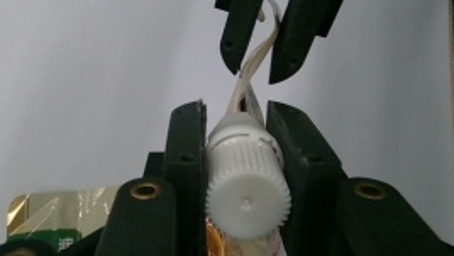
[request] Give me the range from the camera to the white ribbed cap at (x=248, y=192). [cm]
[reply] 8.2 centimeters
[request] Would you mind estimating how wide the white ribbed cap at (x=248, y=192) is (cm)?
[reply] 1.6 centimeters
